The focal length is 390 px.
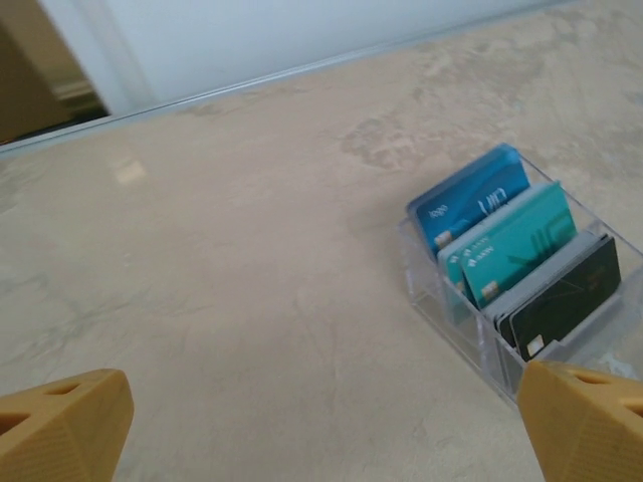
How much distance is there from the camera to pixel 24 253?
0.346 metres

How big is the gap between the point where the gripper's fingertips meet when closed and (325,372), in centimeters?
16.4

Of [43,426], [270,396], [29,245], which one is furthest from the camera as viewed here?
[29,245]

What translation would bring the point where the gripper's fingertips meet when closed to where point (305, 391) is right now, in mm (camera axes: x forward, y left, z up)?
(150, 8, -61)

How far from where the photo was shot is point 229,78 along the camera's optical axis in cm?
55.3

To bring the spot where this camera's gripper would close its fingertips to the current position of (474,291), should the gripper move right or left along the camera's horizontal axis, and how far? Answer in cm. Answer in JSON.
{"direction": "right", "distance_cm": 8.6}

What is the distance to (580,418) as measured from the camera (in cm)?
7.3

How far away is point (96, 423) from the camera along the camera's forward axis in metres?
0.082

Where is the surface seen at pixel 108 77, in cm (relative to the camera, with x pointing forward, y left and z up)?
(50.9, 27.5, 21.1)

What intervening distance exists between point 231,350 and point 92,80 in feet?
1.440

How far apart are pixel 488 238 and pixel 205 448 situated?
0.205m

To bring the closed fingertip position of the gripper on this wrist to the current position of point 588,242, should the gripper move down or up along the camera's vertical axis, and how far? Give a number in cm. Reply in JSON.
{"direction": "up", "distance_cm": 3.2}

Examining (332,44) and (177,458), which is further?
(332,44)

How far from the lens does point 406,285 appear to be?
0.279 metres

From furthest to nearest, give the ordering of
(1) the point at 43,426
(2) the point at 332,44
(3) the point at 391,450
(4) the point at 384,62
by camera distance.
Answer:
(2) the point at 332,44 > (4) the point at 384,62 > (3) the point at 391,450 > (1) the point at 43,426

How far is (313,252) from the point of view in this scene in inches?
12.08

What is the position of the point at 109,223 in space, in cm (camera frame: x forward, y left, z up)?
(35.5, 19.0, 1.4)

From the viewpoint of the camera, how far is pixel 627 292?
0.836 feet

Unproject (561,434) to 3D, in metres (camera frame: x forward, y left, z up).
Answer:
(0.080, -0.050, -0.040)

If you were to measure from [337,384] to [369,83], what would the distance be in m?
0.331

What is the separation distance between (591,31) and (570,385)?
1.729ft

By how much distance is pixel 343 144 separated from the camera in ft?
1.249

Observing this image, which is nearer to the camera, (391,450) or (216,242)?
(391,450)

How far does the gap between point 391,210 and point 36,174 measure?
0.376 meters

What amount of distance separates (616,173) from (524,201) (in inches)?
6.16

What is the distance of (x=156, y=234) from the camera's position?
34.0cm

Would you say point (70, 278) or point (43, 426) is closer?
point (43, 426)
